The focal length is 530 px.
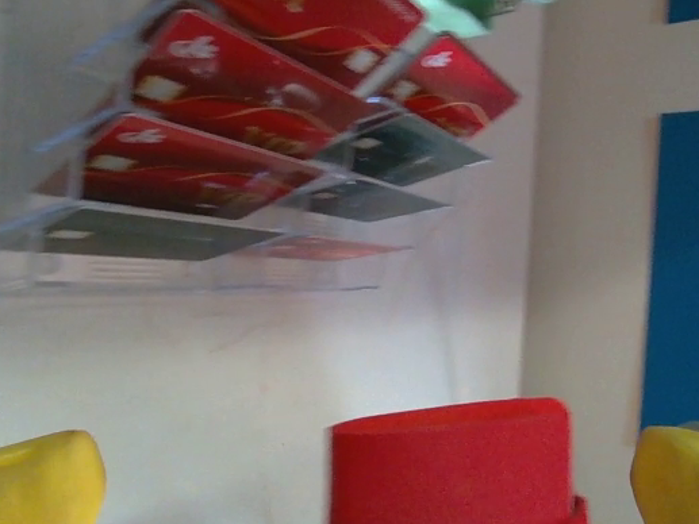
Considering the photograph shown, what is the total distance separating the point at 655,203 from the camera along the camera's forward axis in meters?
0.64

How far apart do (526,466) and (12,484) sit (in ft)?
0.40

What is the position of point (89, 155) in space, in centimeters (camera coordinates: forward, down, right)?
(15.1, -3.0, -7.4)

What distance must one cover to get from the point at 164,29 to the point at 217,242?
0.10 m

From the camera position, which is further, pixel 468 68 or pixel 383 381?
pixel 383 381

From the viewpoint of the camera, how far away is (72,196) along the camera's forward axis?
149 mm

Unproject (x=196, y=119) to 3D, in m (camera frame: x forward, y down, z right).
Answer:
(0.166, -0.045, -0.048)

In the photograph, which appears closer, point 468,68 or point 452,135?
point 468,68

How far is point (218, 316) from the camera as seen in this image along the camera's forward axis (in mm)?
260

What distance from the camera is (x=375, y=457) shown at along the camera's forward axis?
0.13m

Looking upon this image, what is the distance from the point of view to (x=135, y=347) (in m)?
0.23

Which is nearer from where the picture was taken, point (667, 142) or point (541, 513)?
point (541, 513)

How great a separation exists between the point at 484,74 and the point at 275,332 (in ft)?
0.55

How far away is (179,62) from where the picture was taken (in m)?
0.14

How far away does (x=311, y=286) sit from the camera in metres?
0.32

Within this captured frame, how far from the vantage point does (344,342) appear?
34.7 cm

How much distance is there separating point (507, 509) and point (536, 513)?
10 millimetres
